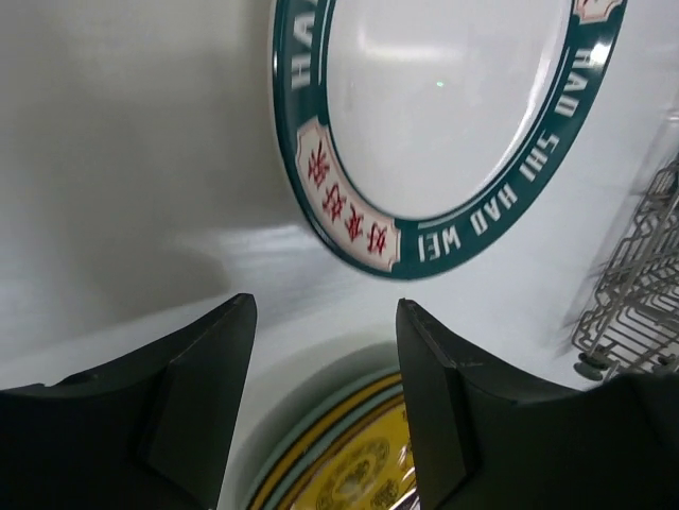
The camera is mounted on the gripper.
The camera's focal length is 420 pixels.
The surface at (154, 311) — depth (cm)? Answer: I'd say 13.8 centimetres.
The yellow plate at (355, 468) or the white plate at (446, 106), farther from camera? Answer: That would be the yellow plate.
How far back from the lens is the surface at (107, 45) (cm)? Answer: Approximately 9.8 centimetres.
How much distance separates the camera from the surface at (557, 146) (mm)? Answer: I'd say 213 millimetres.
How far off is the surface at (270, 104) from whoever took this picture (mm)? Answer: Roughly 116 millimetres from the viewpoint.
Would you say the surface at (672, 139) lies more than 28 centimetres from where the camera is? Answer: Yes
